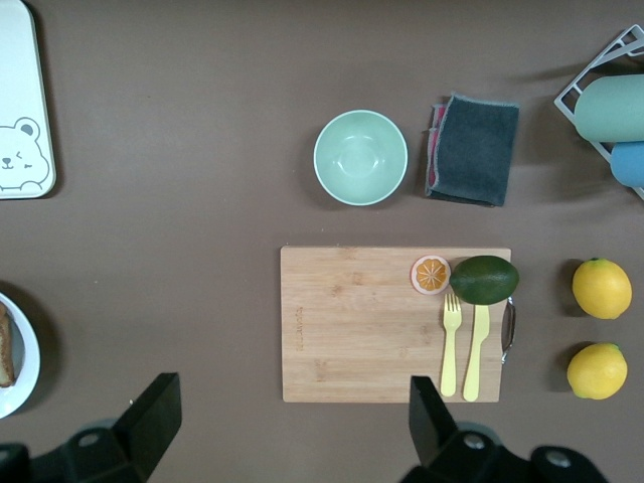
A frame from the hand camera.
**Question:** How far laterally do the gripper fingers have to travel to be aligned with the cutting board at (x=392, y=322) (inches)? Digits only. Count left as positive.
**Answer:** -4.5

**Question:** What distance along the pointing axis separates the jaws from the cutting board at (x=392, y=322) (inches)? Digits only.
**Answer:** 15.7

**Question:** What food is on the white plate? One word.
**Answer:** Bread

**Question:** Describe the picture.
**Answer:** Two black gripper parts reach in over a grey-brown surface with a board holding yellow cutlery, a citrus slice and a green fruit, surrounded by two lemons, a mint bowl, a folded cloth, a rack, a plate and a bear-printed white item.

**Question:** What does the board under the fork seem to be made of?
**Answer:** It seems to be made of light-coloured wood.

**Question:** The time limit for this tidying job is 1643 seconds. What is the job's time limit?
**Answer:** The time limit is 1643 seconds.

